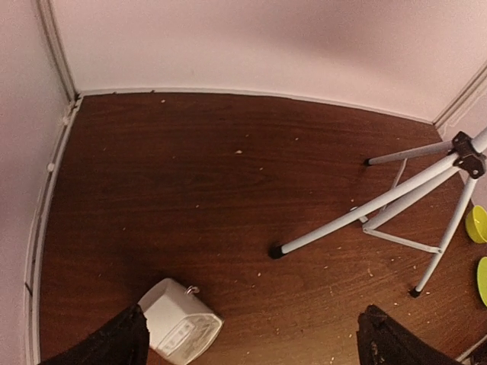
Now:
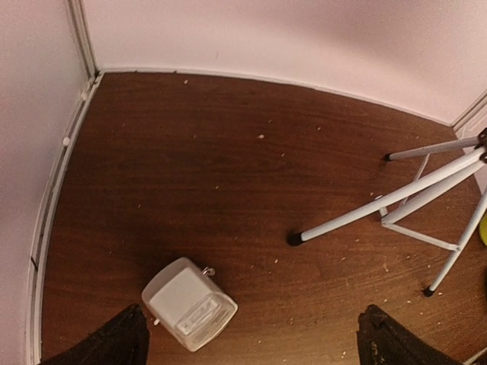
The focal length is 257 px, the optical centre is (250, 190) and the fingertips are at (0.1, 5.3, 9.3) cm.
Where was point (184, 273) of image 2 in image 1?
[167, 294]
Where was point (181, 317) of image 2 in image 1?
[163, 339]
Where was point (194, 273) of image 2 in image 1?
[178, 293]
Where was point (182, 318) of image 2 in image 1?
[163, 341]
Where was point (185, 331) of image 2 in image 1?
[167, 352]
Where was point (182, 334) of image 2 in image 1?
[165, 354]
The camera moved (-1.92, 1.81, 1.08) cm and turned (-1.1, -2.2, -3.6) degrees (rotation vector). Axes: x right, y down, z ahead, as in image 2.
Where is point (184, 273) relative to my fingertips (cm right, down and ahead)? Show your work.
In image 1: (167, 294)
Lens distortion: too large to triangulate
Depth by eye ≈ 16.7 cm
Right of the camera ≈ -4.6 cm
Down from the camera ≈ 5.7 cm
Offset = (right, down, depth) − fingertips = (-4.6, 5.7, 16.7) − (0.1, 5.3, 9.3) = (-4.7, 0.4, 7.4) cm
If I closed now, would that point be between the fingertips? no
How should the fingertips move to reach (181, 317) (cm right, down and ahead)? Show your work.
In image 1: (163, 339)
Lens distortion: too large to triangulate
Depth by eye ≈ 15.4 cm
Right of the camera ≈ -4.6 cm
Down from the camera ≈ 8.5 cm
Offset = (right, down, depth) − fingertips = (-4.6, 8.5, 15.4) − (0.1, 5.3, 9.3) = (-4.7, 3.2, 6.1) cm
If I closed now, would that point be between the fingertips? no
